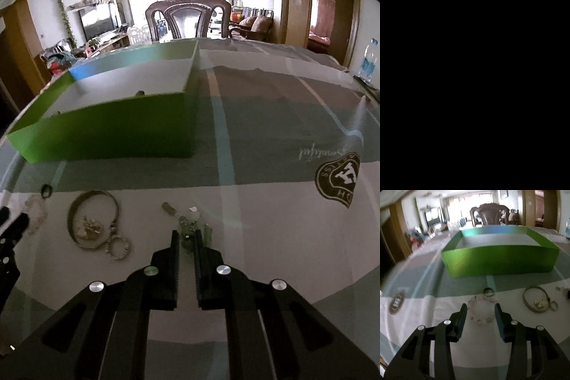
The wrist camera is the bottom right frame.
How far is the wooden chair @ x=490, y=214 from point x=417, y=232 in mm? 2786 mm
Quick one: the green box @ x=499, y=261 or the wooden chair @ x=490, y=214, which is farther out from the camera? The wooden chair
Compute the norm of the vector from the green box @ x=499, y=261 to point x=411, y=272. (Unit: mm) 329 mm
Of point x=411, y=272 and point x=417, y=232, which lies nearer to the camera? Point x=411, y=272
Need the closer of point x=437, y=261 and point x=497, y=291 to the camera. Point x=497, y=291
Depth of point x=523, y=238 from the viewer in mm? 291 mm
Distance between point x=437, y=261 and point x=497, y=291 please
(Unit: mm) 245 mm
